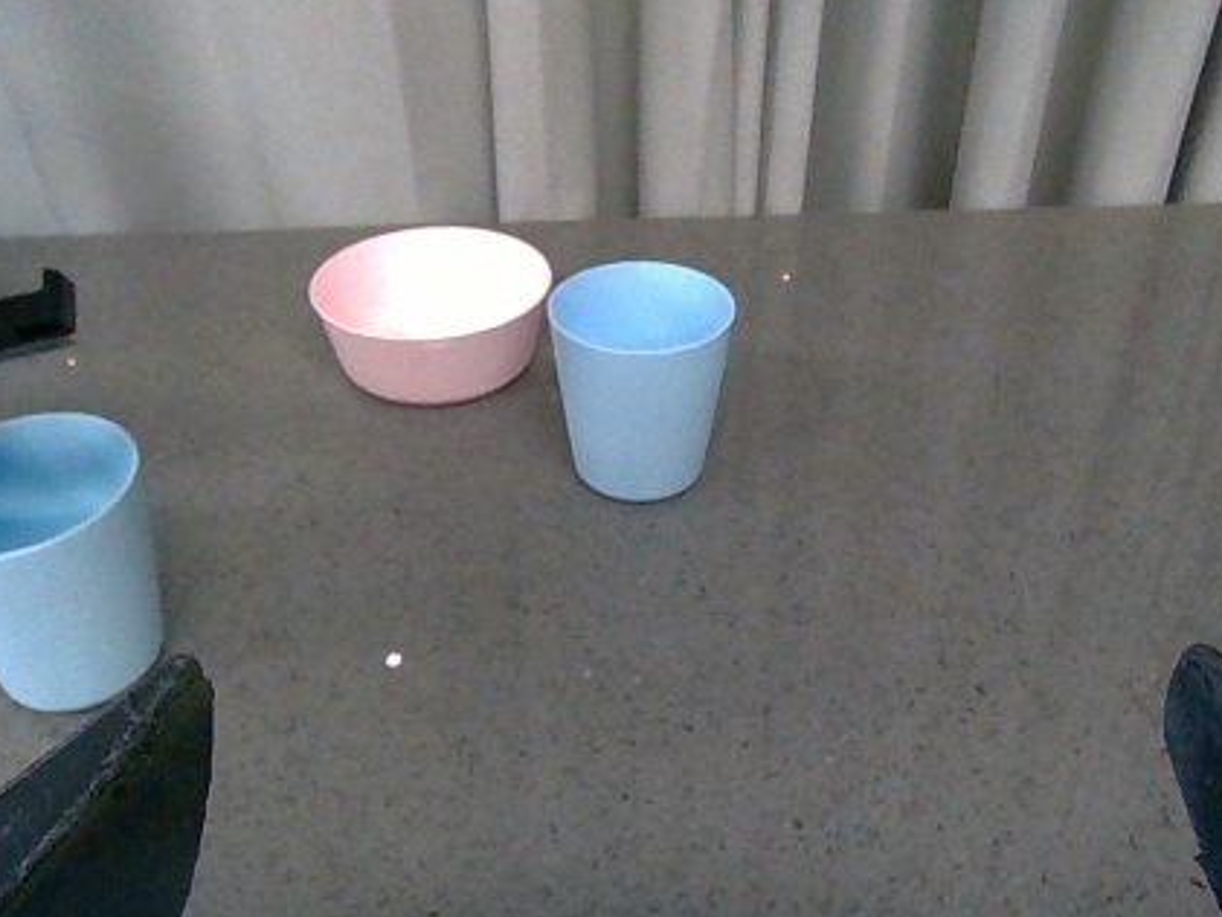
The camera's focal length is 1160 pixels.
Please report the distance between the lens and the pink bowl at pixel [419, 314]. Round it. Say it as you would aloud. twenty-five inches
